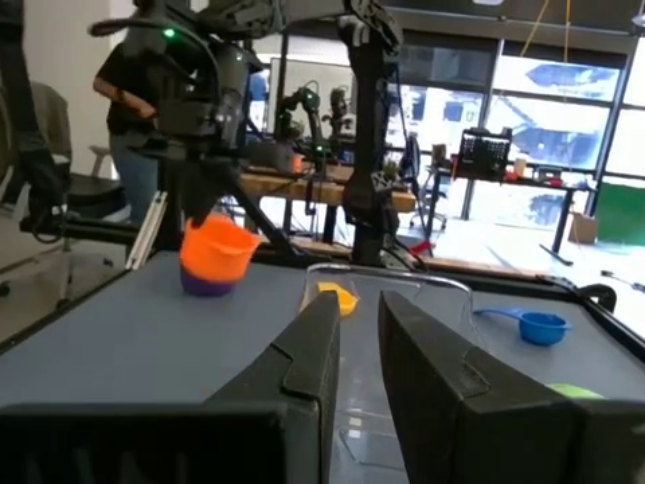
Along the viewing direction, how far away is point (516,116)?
about 4.04 m
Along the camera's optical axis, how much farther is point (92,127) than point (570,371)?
about 2.18 m
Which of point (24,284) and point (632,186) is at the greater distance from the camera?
point (632,186)
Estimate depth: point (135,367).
about 0.41 m
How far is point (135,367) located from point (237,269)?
about 0.19 m
